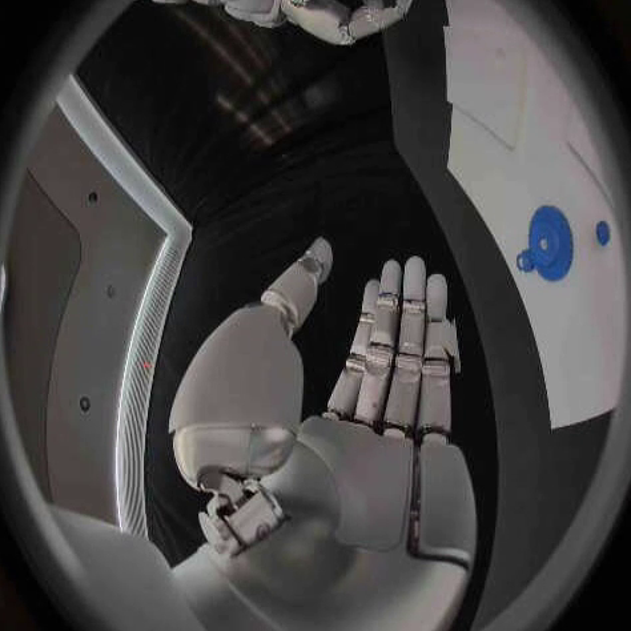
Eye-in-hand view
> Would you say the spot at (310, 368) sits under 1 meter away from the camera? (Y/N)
Y
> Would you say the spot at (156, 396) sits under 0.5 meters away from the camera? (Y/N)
N
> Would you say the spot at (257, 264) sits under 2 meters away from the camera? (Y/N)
Y
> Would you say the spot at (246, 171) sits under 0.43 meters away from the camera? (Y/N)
N
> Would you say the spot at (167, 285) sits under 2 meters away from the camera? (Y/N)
Y
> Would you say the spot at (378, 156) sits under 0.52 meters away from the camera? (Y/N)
N
